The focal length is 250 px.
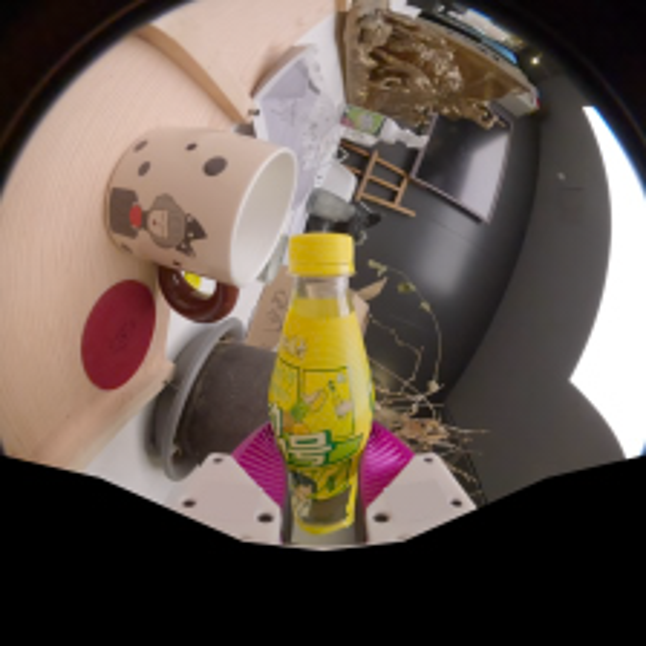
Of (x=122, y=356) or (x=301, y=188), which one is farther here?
(x=301, y=188)

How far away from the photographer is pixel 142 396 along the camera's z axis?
6.99 inches

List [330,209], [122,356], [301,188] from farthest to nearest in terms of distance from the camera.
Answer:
1. [330,209]
2. [301,188]
3. [122,356]

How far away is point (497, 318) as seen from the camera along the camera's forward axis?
234.3 centimetres

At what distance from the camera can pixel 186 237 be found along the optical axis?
96mm

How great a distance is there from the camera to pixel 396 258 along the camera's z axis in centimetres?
226.6

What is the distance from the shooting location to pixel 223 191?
87mm

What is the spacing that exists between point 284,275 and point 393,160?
6.785ft

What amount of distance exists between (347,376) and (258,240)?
107 mm

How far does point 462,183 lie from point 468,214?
1.117 feet

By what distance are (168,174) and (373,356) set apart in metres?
2.676

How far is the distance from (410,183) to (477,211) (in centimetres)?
71.2

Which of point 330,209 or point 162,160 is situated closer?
point 162,160

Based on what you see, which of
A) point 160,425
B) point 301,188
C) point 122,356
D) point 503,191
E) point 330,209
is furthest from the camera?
point 503,191

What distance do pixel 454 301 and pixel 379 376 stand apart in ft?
3.767

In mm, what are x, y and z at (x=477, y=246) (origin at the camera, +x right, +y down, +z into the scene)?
(1572, -774, 2147)

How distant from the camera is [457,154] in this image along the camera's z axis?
1.741 metres

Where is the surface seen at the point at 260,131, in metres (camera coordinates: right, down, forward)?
(-0.061, -0.186, 0.187)

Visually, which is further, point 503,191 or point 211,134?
point 503,191

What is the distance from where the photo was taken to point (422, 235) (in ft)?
7.110

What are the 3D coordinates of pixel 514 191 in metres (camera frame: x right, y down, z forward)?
(2.114, -1.442, 1.854)

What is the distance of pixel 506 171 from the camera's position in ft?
5.839

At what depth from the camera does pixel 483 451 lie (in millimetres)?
1783
